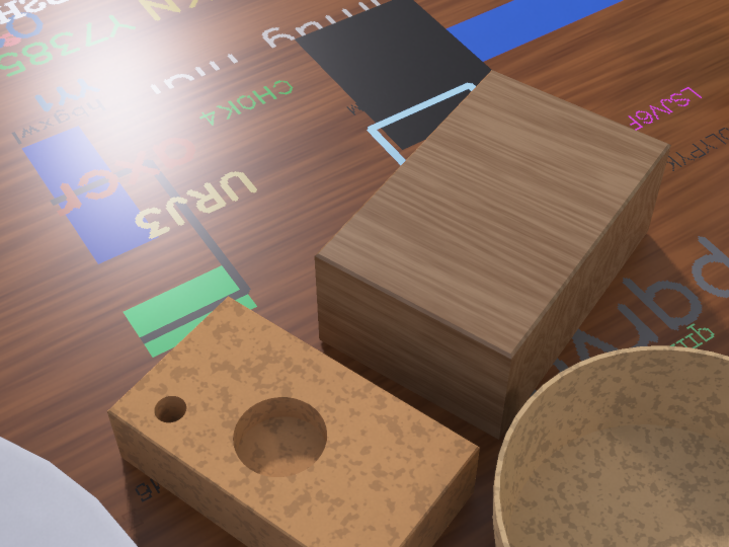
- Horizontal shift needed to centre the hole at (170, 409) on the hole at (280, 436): 3.0 centimetres
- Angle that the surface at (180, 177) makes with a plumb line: 90 deg
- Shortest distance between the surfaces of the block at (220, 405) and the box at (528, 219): 1.6 centimetres
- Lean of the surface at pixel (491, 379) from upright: 0 deg
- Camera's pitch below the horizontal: 49 deg
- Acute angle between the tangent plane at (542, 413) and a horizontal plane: 84 deg
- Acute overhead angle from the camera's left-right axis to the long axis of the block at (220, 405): 36 deg
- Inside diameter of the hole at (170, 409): 0.8 centimetres
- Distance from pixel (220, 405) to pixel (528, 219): 10.0 centimetres
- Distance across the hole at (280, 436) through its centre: 2.4 centimetres
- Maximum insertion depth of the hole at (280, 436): 0.9 centimetres
